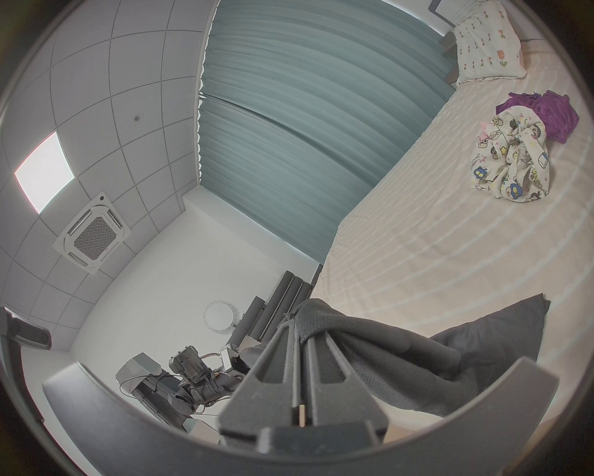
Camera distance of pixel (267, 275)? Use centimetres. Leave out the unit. 282.9
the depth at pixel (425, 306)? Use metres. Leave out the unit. 0.318
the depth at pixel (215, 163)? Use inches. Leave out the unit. 91.8
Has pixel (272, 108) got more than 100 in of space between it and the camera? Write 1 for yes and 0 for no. 0
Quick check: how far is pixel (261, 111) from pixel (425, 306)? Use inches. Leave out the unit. 83.8
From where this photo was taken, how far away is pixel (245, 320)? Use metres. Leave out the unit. 2.071
